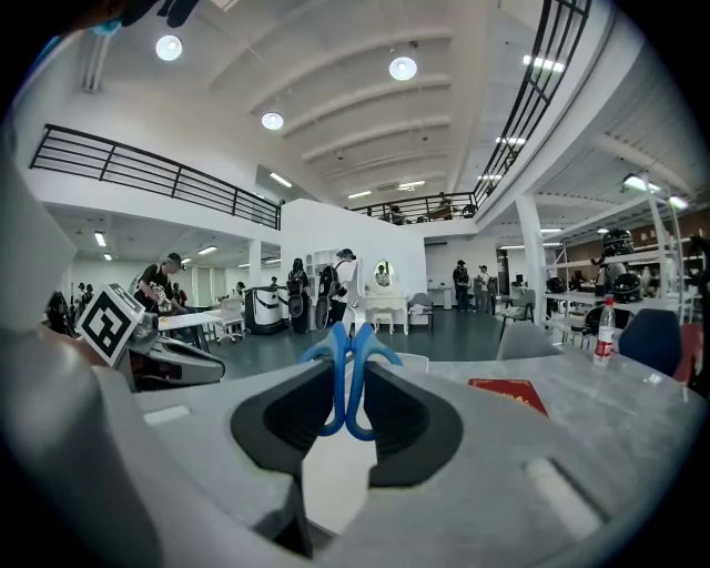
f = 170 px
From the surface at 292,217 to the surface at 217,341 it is 12.1ft.
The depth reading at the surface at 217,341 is 8.8ft.
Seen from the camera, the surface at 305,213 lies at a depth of 14.5ft.
